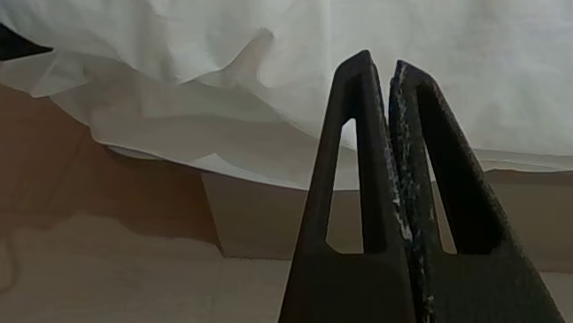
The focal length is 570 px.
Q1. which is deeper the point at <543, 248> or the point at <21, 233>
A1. The point at <21, 233>.

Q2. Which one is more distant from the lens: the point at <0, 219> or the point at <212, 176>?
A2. The point at <0, 219>.

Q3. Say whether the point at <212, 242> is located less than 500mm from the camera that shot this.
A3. No.

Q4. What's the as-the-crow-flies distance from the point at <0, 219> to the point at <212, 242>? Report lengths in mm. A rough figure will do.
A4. 336mm.

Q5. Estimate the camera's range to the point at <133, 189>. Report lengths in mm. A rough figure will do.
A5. 946mm.

